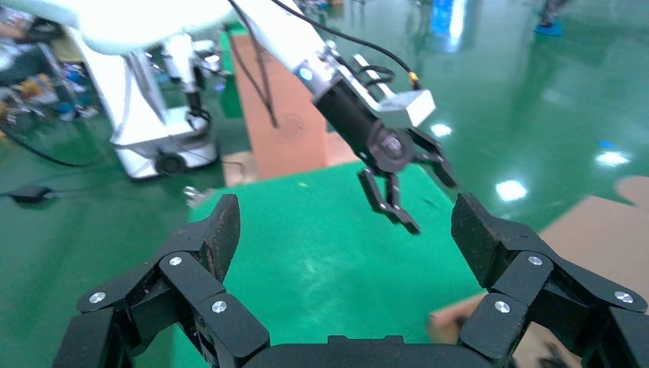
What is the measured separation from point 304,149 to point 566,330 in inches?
62.72

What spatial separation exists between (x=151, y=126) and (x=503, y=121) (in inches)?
85.93

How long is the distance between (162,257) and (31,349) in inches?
65.30

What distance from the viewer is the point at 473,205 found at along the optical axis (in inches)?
5.16

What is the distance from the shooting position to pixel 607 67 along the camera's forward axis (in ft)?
9.26

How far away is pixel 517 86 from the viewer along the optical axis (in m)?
2.58

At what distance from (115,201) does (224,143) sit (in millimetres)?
761

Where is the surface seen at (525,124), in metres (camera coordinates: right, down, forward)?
(1.276, -0.404, 2.130)

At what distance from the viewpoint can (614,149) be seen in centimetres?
190.7

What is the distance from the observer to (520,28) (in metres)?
3.68

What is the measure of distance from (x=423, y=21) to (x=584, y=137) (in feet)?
8.40

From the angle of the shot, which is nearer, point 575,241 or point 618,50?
point 575,241

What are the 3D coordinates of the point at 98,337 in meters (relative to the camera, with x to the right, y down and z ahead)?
(-0.051, 0.033, 0.073)

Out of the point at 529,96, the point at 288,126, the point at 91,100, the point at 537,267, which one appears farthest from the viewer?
the point at 91,100

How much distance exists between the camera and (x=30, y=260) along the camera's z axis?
1.59 meters

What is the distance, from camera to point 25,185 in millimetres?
2062

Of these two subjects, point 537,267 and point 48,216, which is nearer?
point 537,267

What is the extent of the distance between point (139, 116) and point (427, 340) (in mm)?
1936

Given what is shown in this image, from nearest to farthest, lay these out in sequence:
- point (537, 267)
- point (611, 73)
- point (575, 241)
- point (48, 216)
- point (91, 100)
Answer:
point (537, 267), point (575, 241), point (48, 216), point (611, 73), point (91, 100)

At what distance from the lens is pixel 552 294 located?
0.10 meters

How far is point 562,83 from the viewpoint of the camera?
2.61 metres

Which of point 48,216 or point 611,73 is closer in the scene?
point 48,216

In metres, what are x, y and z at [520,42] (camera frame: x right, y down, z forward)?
(1.955, -1.458, 3.332)
